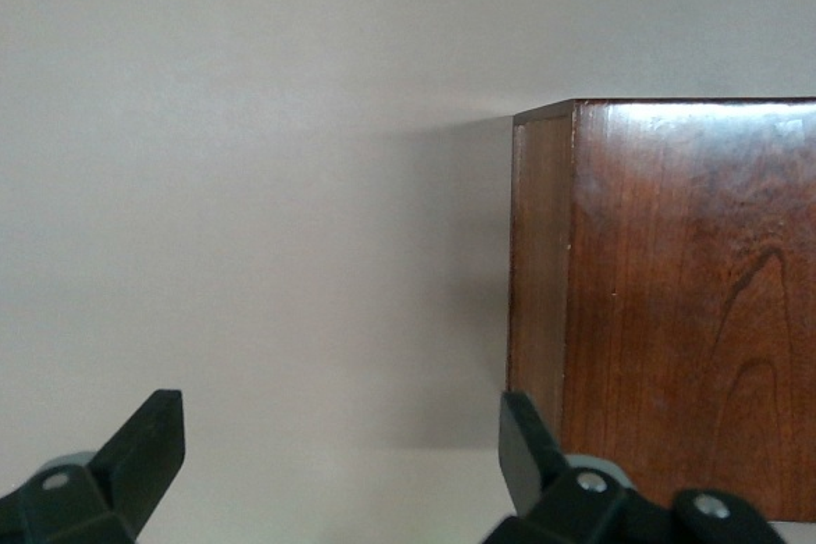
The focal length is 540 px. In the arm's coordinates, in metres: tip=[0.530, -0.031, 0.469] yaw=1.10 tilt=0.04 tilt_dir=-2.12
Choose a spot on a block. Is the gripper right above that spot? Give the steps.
Block: at (663, 227)
Going straight down, the gripper lands at: (383, 234)
Gap right in the picture ≈ 0.222 m
Gap up in the picture ≈ 0.029 m
Picture right, in the arm's axes = (cos(yaw), sin(yaw)) = (cos(1.10), sin(1.10)) = (0.454, 0.891)
Picture up, in the arm's axes = (-sin(yaw), cos(yaw)) = (-0.891, 0.454)
Move = gap right × picture right + gap up × picture up = 0.222 × (0.454, 0.891) + 0.029 × (-0.891, 0.454) = (0.075, 0.211) m
Goal = tip + move = (0.530, -0.031) + (0.075, 0.211) = (0.605, 0.180) m
Length of the move = √(0.075² + 0.211²) = 0.224 m
Lined up (within 0.02 m)? 0.224 ≥ 0.02, so no
